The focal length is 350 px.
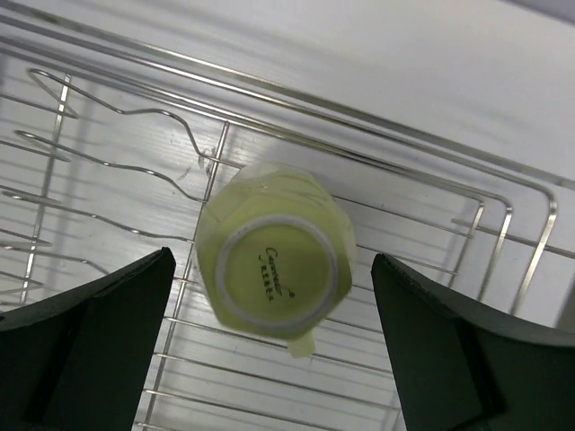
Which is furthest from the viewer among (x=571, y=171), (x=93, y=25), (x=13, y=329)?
(x=571, y=171)

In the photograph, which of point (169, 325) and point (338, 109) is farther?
point (169, 325)

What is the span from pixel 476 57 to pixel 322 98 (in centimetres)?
11.9

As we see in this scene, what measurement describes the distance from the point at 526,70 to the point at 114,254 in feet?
1.14

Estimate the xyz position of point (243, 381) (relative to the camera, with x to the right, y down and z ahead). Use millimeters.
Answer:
(-36, 138, 295)

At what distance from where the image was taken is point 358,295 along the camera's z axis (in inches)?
11.28

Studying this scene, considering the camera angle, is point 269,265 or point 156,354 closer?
point 269,265

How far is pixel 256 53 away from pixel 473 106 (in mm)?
168

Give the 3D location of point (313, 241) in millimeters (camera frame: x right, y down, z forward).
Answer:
(10, 9, 136)

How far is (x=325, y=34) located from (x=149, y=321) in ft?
0.74

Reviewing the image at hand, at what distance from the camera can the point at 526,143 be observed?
0.893 feet

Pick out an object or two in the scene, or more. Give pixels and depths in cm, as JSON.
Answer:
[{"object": "pale yellow mug", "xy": [274, 270], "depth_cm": 13.9}]

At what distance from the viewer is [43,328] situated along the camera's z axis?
0.238ft

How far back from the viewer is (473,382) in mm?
70

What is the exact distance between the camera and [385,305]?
13.3cm

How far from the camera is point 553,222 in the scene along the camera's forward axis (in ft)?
0.93

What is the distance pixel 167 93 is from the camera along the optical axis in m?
0.26

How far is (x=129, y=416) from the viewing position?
0.366ft
